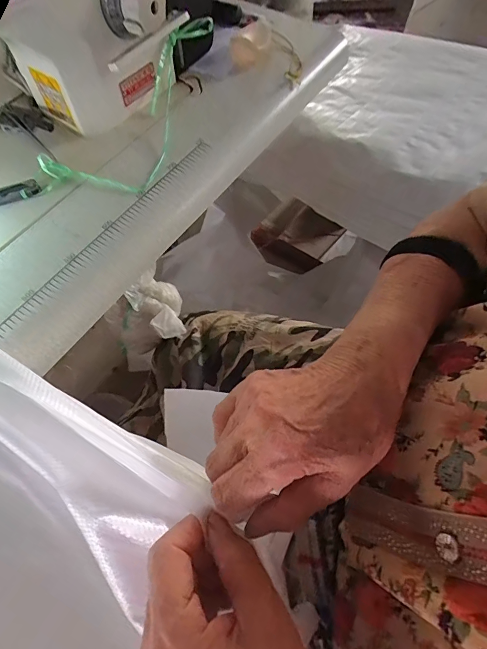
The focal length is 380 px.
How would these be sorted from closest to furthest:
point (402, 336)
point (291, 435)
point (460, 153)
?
1. point (291, 435)
2. point (402, 336)
3. point (460, 153)

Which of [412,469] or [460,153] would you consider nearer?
[412,469]

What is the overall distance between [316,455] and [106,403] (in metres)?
0.670

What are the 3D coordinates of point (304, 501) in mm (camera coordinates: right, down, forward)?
(33, 95, 205)

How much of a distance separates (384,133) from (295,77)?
0.230 meters

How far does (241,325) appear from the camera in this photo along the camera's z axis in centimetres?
53.1

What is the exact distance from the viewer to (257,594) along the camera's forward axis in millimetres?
180

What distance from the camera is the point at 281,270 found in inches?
38.26

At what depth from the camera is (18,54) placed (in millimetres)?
388

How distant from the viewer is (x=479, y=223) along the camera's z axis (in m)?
0.279

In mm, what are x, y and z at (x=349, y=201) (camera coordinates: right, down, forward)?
(170, -199, 616)

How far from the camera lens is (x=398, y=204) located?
22.97 inches

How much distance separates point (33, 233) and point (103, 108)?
16.5cm

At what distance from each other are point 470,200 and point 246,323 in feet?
1.009

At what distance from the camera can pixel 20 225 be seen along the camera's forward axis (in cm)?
37.6

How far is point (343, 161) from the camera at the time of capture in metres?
0.617

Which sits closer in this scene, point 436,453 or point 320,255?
point 436,453

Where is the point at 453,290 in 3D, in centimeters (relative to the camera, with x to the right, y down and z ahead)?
(15.0, -2.4, 27.3)

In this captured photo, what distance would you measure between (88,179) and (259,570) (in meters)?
0.383

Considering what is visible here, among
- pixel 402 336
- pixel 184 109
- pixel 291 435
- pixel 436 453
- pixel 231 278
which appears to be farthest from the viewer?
pixel 231 278

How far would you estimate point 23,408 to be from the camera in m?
0.255

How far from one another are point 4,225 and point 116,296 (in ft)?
0.432
